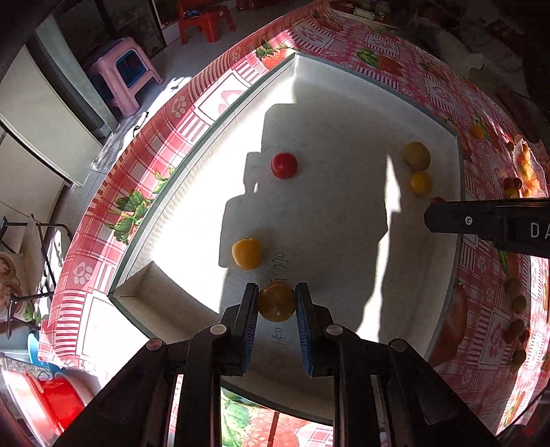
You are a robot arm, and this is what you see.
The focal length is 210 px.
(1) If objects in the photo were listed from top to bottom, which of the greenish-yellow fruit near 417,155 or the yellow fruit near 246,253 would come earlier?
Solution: The greenish-yellow fruit.
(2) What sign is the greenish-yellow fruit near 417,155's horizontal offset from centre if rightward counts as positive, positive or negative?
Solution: Positive.
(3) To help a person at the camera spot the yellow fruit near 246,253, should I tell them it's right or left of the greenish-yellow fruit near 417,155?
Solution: Left.
